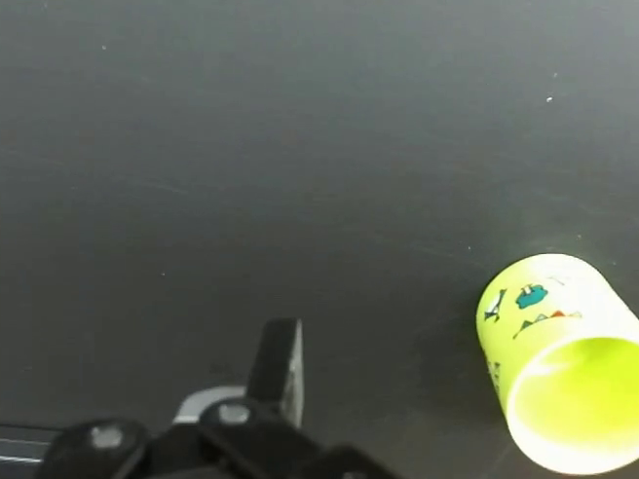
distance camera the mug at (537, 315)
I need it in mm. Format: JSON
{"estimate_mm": 361}
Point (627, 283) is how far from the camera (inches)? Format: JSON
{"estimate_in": 16.8}
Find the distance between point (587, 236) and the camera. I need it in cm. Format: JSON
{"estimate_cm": 41.5}
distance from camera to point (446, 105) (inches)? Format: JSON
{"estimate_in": 15.3}
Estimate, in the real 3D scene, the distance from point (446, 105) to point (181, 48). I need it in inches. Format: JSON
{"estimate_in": 5.6}
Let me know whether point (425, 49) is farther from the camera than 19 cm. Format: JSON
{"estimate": true}
